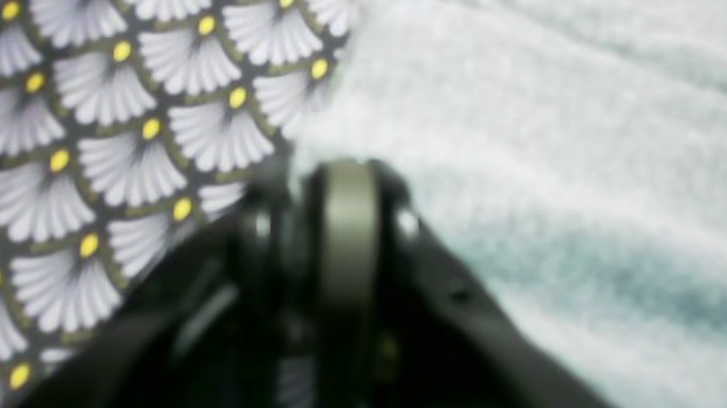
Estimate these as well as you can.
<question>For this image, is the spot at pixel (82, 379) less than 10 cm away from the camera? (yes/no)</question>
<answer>yes</answer>
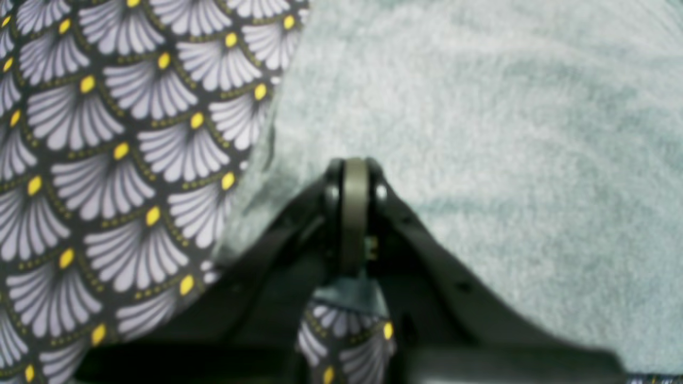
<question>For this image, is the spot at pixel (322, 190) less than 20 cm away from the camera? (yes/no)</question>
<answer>yes</answer>
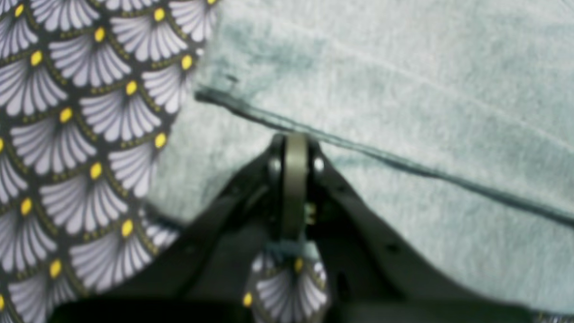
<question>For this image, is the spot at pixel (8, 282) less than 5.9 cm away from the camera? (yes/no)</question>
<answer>no</answer>
